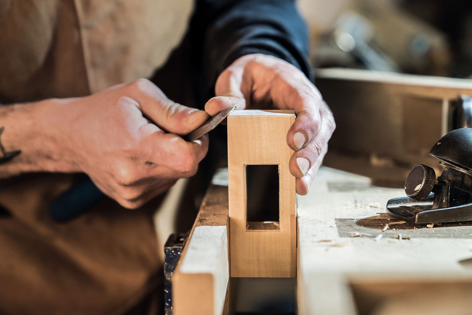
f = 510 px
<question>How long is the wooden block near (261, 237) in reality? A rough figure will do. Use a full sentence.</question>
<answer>The actual length of the wooden block near (261, 237) is close to 12cm.</answer>
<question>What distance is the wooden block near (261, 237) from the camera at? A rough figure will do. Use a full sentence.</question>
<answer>The wooden block near (261, 237) lies at roughly 37cm from the camera.</answer>
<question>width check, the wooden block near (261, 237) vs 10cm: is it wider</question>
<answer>No.</answer>
